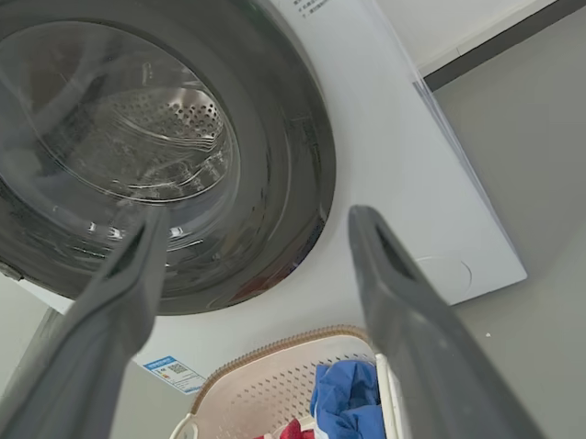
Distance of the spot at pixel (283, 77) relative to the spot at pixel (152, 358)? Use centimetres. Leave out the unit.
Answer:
56.8
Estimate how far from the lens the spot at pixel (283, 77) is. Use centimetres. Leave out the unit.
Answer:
37.9
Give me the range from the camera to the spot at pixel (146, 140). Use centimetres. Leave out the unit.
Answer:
53.1
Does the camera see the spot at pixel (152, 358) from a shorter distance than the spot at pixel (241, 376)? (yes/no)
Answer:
no
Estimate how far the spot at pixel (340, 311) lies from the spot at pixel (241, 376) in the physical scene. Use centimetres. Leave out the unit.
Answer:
16.9
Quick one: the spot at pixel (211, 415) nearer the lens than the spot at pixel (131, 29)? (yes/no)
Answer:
no
